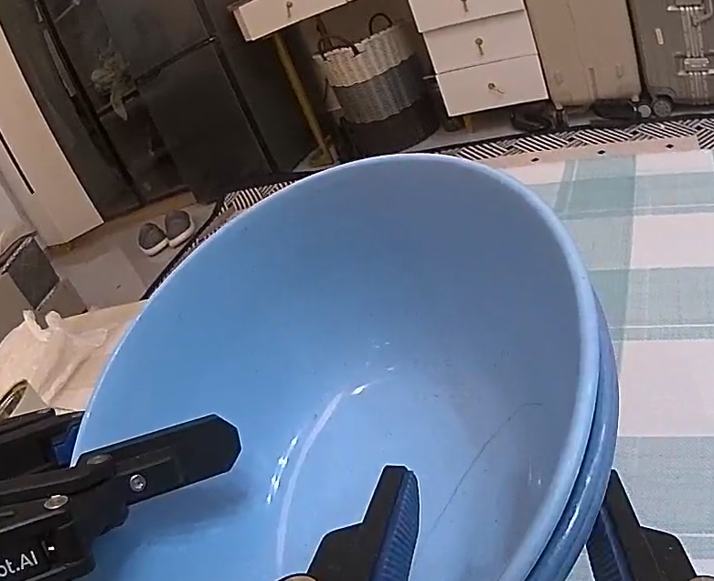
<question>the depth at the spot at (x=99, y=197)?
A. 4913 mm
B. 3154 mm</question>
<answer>B</answer>
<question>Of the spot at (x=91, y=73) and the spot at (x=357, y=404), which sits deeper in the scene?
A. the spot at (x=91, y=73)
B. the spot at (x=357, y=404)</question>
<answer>A</answer>
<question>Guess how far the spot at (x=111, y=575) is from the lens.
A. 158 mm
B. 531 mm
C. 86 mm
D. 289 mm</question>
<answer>A</answer>
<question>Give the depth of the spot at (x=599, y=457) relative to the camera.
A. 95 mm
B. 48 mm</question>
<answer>A</answer>
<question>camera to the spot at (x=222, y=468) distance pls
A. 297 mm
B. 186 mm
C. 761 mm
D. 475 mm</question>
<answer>B</answer>
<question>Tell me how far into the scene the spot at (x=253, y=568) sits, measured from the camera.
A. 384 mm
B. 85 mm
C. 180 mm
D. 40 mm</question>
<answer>C</answer>
